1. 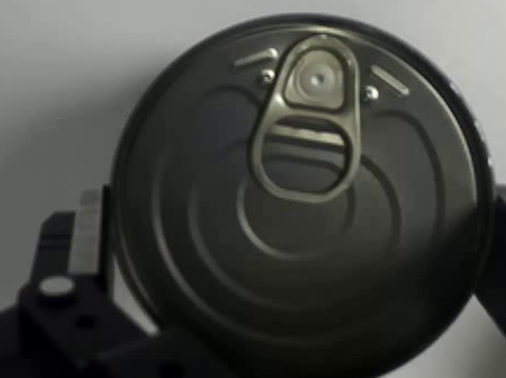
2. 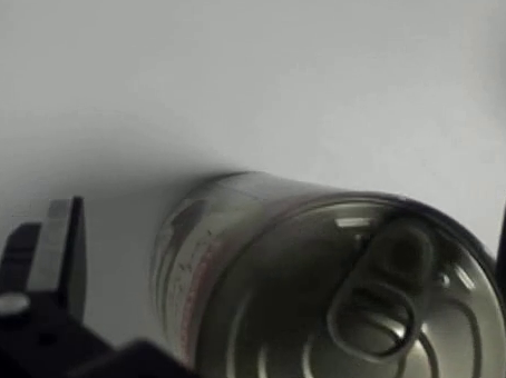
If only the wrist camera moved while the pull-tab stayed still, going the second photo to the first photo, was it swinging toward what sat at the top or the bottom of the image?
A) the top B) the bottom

B)

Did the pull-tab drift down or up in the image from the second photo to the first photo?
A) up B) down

A)

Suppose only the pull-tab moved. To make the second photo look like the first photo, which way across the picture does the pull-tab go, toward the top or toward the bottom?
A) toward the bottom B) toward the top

B)

